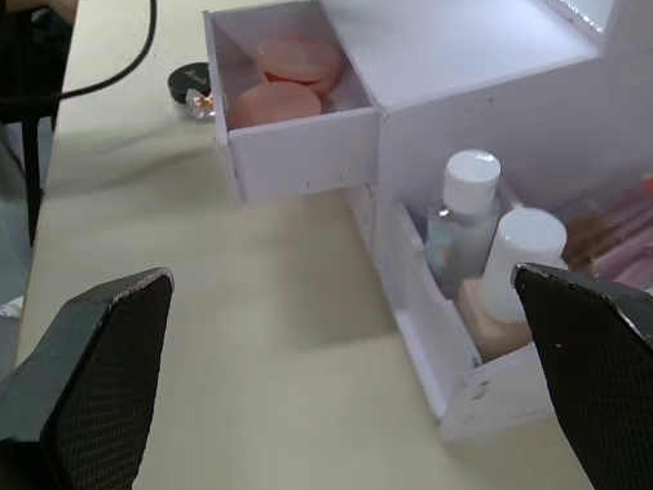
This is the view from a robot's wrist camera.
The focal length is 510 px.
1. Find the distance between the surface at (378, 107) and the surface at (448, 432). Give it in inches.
Around 6.5 inches.
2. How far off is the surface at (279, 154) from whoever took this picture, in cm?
The camera is 25.8 centimeters from the surface at (279, 154).
